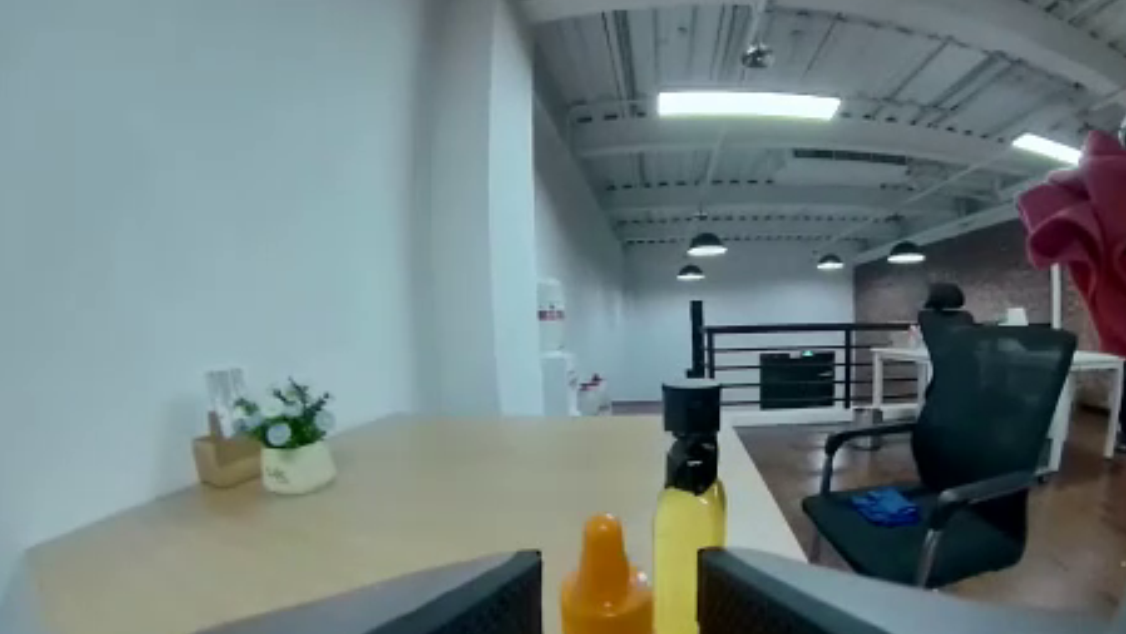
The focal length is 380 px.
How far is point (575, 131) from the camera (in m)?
3.267
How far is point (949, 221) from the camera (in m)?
3.929
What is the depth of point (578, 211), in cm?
372.8
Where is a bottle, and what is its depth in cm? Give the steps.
Pixel: (688, 522)
Edge pixels: (654, 532), (722, 536)
Size in pixels = sqrt((722 - 654)^2 + (536 - 532)^2) = 68 px
Physical size: about 3.9 cm
Depth = focal length * physical size / size in pixels = 380 * 3.9 / 68 = 21.8 cm
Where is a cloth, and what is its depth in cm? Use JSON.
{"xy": [883, 504], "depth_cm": 89.6}
